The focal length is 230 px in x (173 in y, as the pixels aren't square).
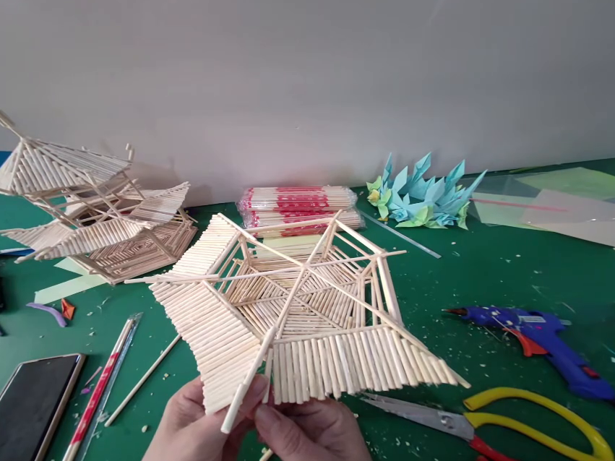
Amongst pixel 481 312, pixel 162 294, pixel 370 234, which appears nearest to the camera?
pixel 162 294

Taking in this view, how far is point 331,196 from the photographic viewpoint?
1.527 feet

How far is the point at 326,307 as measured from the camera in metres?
0.32

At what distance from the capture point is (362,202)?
21.36 inches

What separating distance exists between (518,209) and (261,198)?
52.9cm

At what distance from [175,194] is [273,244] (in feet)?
0.67

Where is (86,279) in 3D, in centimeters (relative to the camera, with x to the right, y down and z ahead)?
(-38.1, 11.3, 34.2)

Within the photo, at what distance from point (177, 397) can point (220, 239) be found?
19.5 centimetres

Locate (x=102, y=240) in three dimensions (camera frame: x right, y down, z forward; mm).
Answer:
(-277, 18, 274)

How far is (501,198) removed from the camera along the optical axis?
22.35 inches

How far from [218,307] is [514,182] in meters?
0.75

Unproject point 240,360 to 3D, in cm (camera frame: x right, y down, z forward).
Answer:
(-5.1, 13.1, 16.2)

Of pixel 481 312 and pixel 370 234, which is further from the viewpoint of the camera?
pixel 370 234

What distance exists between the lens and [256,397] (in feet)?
0.46

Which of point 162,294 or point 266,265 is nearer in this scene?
point 162,294

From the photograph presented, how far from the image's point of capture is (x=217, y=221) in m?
0.30

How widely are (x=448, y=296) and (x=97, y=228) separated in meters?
0.51

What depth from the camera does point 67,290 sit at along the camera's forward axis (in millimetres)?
322

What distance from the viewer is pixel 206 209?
0.51 m

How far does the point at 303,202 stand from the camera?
17.49 inches

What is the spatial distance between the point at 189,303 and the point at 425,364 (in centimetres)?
19.9

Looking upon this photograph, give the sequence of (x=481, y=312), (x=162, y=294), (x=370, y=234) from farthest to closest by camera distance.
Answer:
(x=370, y=234) → (x=481, y=312) → (x=162, y=294)
